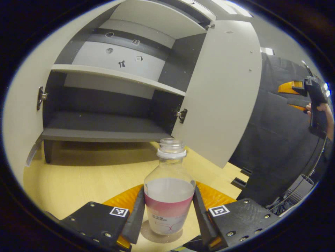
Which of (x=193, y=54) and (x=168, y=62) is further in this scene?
(x=168, y=62)

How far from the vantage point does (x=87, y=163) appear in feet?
0.95

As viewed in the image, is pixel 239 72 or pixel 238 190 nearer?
pixel 239 72

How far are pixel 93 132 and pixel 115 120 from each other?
0.17 m

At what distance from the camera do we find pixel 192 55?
0.42 metres

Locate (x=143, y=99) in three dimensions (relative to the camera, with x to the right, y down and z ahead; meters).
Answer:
(-0.137, -0.171, 0.618)

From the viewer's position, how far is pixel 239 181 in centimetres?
39.5

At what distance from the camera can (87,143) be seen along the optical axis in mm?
390

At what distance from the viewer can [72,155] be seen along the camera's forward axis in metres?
0.29

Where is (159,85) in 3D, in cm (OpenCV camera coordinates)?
(-2.6, -15.0, 34.3)

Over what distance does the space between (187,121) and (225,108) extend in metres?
0.16

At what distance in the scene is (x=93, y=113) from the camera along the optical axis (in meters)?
0.47

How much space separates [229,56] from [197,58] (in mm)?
154

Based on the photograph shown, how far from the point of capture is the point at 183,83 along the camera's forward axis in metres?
0.47

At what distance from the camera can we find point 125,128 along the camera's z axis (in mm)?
407

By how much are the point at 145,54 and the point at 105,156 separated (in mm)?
616

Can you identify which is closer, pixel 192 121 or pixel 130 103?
pixel 192 121
